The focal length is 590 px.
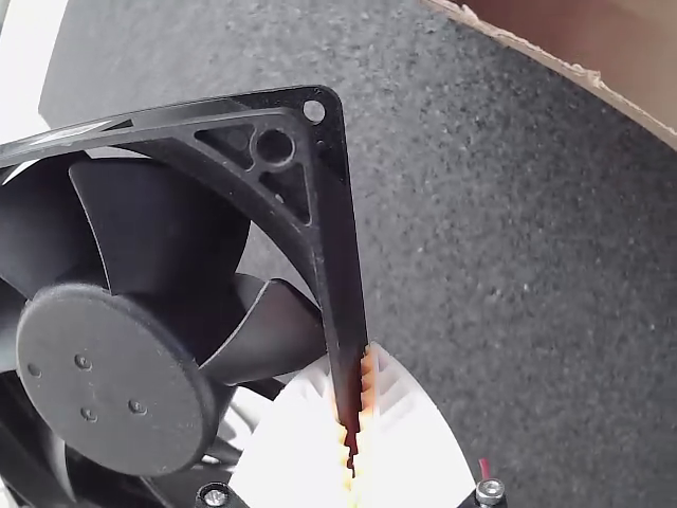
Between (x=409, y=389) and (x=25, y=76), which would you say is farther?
(x=25, y=76)

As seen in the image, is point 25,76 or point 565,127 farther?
point 25,76

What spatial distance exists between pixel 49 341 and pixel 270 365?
5.9 cm

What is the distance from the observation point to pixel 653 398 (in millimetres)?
194

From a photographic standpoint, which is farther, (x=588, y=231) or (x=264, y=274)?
(x=264, y=274)

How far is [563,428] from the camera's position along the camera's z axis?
22.0 centimetres

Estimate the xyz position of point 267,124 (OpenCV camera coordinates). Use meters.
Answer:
(-0.014, -0.025, 0.099)

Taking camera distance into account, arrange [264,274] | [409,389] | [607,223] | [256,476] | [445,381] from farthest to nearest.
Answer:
[264,274] > [445,381] > [607,223] > [409,389] > [256,476]

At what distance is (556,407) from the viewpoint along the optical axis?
0.221 metres

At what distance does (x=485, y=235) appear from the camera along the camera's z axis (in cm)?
23.2

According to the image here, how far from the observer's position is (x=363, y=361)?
0.137 metres

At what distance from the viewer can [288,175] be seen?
0.352ft

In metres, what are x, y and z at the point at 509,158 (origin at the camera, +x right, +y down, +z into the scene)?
(0.065, -0.043, 0.221)

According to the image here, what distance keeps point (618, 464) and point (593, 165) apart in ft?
0.402

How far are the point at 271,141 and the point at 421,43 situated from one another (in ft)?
0.514

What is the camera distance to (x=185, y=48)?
1.076 ft

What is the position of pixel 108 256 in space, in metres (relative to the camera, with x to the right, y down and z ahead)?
(-0.054, -0.002, 0.122)

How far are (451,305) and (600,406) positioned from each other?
8.0cm

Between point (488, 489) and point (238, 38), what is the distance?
0.278m

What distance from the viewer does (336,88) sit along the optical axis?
0.871ft

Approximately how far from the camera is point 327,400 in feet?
0.414

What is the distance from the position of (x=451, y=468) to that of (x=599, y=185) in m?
0.141

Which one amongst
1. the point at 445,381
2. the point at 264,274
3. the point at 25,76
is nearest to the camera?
the point at 445,381
